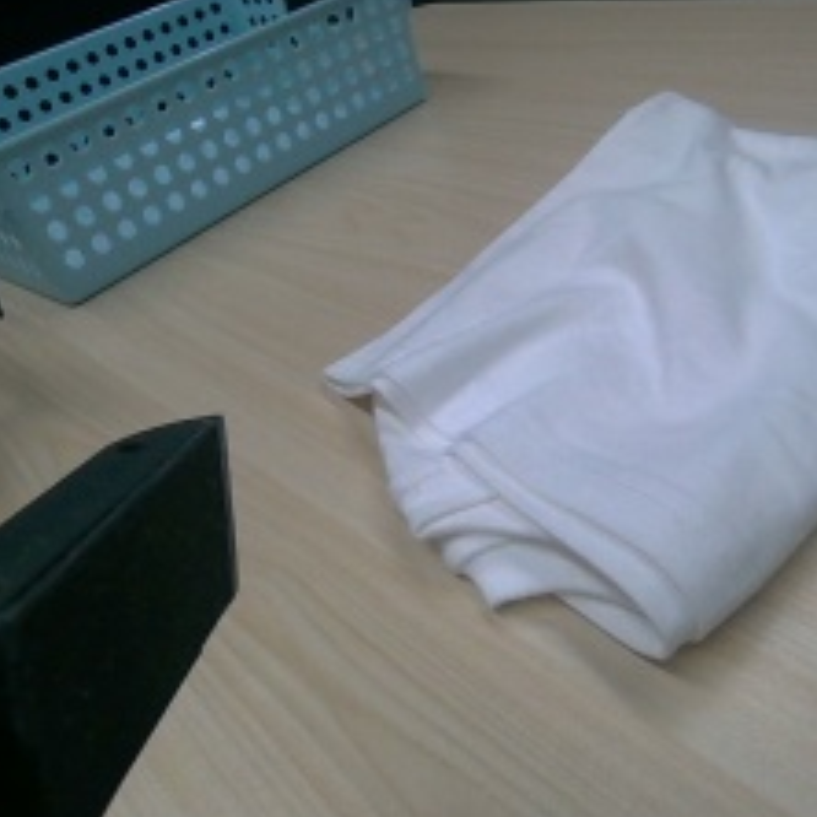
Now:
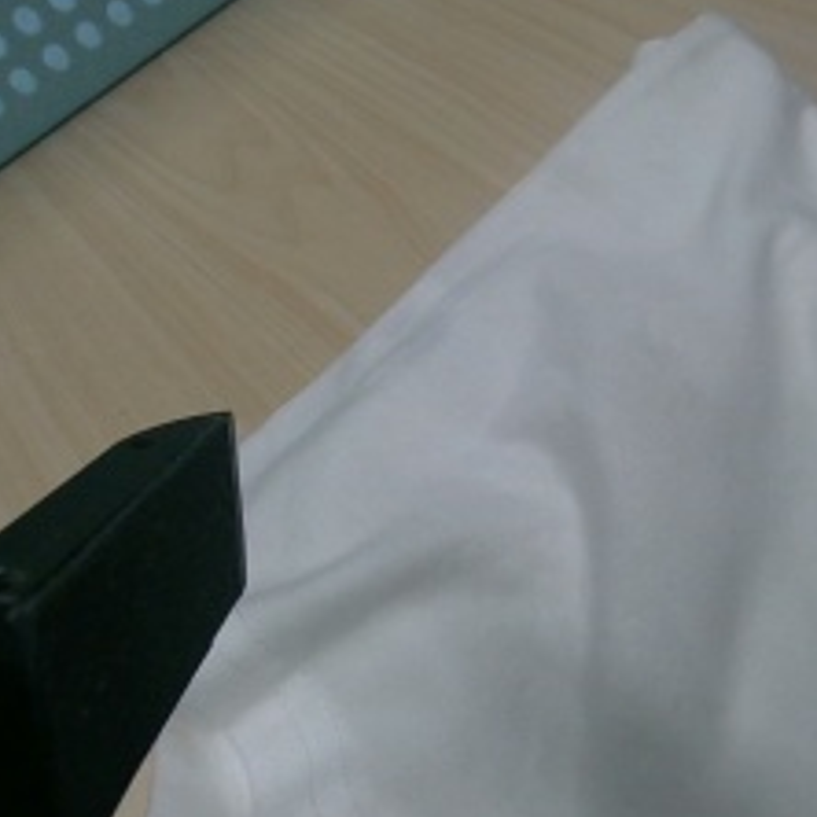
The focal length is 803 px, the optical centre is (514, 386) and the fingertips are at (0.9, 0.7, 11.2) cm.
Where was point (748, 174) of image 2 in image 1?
[704, 146]
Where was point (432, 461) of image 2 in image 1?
[538, 284]
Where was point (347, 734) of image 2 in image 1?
[508, 397]
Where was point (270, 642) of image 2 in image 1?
[451, 361]
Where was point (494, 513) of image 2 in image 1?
[584, 291]
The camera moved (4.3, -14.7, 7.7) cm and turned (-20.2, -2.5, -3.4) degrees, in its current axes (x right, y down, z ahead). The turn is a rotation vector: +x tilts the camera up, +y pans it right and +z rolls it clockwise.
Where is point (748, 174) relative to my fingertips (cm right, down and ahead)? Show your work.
Same point in image 1: (704, 146)
Lens distortion: small
With the camera's turn undone = (704, 146) rotated by (20.2, 2.5, 3.4) degrees = (809, -205)
Shift in y = -205 - 174 = -379 px
Pixels from centre = -205 - 386 = -591 px
Depth = (focal length * move down - pixels from centre * move ahead) / shift = (803 * (-14.7) - (-591) * 7.7) / (-379) = (-11804.1 - (-4550.7)) / (-379) = -7253.4 / (-379) = 19.1 cm
Right of the camera = (x - centre x) * depth / focal length = (748 - 514) * 19.1 / 803 = 5.6 cm
Down from the camera = (y - centre y) * depth / focal length = (174 - 386) * 19.1 / 803 = -5.0 cm
From the fingertips = (right, down, depth) - fingertips = (5.6, -5.0, 19.1) - (0.9, 0.7, 11.2) = (4.7, -5.7, 7.9) cm
Would closing now pinch that exact spot? no
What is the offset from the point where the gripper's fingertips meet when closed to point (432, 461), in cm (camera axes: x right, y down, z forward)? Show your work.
Same point in image 1: (538, 284)
Lens distortion: small
With the camera's turn undone = (538, 284) rotated by (20.2, 2.5, 3.4) degrees = (594, -28)
Shift in y = -28 - 461 = -489 px
Pixels from centre = -28 - 386 = -414 px
Depth = (focal length * move down - pixels from centre * move ahead) / shift = (803 * (-14.7) - (-414) * 7.7) / (-489) = (-11804.1 - (-3187.8)) / (-489) = -8616.3 / (-489) = 17.6 cm
Right of the camera = (x - centre x) * depth / focal length = (432 - 514) * 17.6 / 803 = -1.8 cm
Down from the camera = (y - centre y) * depth / focal length = (461 - 386) * 17.6 / 803 = 1.6 cm
From the fingertips = (right, down, depth) - fingertips = (-1.8, 1.6, 17.6) - (0.9, 0.7, 11.2) = (-2.7, 0.9, 6.4) cm
Would closing now pinch that exact spot? no
